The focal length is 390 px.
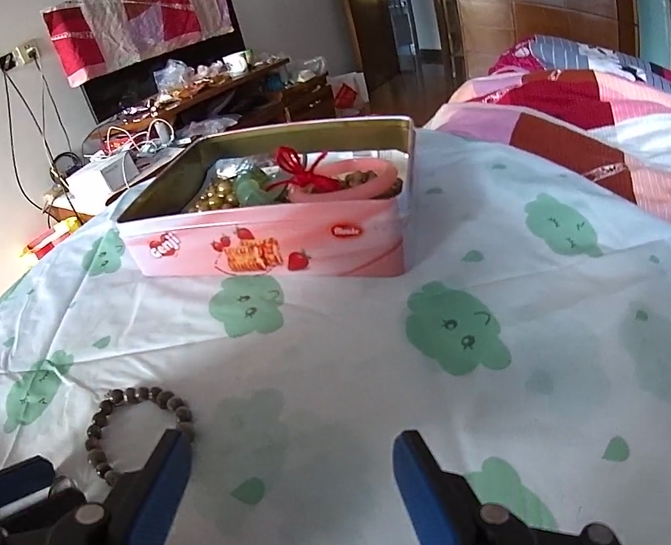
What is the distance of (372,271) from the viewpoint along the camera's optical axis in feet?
0.722

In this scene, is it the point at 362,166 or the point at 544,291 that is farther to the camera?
the point at 362,166

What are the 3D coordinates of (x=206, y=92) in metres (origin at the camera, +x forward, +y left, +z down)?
(1.248, 0.431, -0.659)

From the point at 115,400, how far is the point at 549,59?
4.341ft

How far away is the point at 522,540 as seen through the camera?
61 millimetres

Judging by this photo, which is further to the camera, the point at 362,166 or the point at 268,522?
the point at 362,166

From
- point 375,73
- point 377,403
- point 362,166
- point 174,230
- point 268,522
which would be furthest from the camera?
point 375,73

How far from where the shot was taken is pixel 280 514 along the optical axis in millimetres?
122

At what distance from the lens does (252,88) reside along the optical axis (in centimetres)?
163.7

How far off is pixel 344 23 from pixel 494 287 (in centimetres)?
310.7

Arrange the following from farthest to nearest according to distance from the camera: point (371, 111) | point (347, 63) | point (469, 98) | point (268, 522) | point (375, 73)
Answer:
point (375, 73) > point (347, 63) > point (371, 111) > point (469, 98) > point (268, 522)

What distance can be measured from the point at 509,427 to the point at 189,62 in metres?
1.791

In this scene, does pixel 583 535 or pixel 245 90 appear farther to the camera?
pixel 245 90

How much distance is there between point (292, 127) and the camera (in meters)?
0.328

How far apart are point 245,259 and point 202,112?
4.801ft

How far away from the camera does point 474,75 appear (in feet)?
8.588

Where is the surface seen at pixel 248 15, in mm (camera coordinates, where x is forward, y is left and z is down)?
(1777, 411, -1432)

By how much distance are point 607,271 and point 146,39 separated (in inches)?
65.40

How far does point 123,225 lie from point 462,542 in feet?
0.846

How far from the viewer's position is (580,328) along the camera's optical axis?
16.2 cm

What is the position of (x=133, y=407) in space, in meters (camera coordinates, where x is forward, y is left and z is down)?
(0.170, 0.101, 0.066)

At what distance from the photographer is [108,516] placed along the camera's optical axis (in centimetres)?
6.2

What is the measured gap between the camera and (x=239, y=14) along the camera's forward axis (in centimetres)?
172.2
